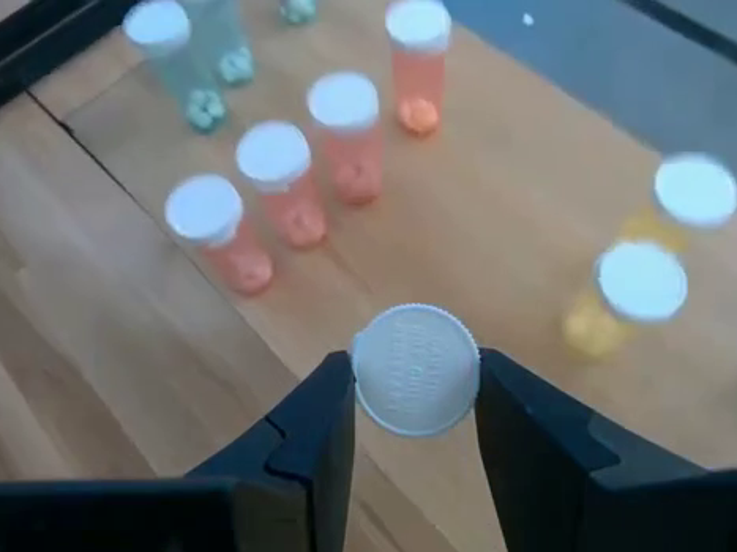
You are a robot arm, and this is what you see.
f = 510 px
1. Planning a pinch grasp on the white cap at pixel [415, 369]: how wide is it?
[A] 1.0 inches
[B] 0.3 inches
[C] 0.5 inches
A
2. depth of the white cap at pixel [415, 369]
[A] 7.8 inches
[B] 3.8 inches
B
